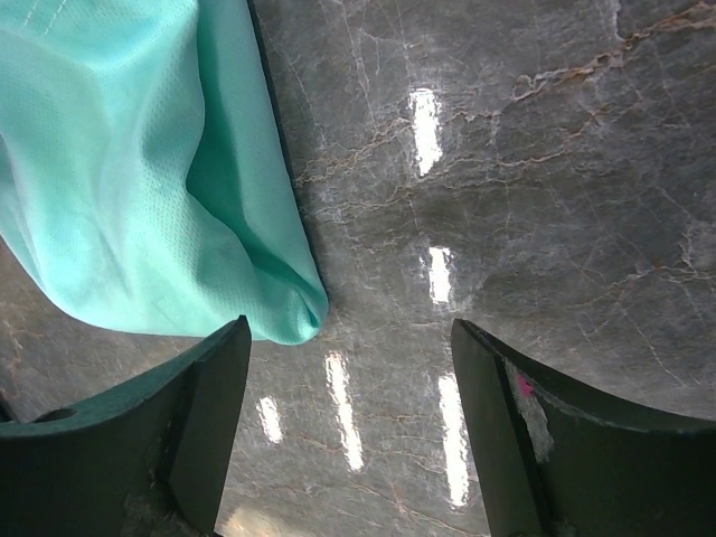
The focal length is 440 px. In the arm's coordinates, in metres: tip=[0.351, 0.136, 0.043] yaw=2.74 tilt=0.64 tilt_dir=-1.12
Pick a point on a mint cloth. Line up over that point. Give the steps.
Mint cloth: pixel (150, 213)
Spot straight below the gripper: (389, 291)
Gap right in the picture ≈ -0.070 m
Gap up in the picture ≈ 0.037 m
Picture right, in the arm's axes = (cos(yaw), sin(yaw)) = (cos(2.74), sin(2.74)) = (-0.920, 0.391)
Picture up, in the arm's axes = (-sin(yaw), cos(yaw)) = (-0.391, -0.920)
Move = gap right × picture right + gap up × picture up = -0.070 × (-0.920, 0.391) + 0.037 × (-0.391, -0.920) = (0.050, -0.061) m
Goal = tip + move = (0.351, 0.136) + (0.050, -0.061) = (0.401, 0.075) m
Length of the move = √(0.050² + (-0.061)²) = 0.079 m
Lined up already (within 0.02 m)? 0.079 ≥ 0.02, so no
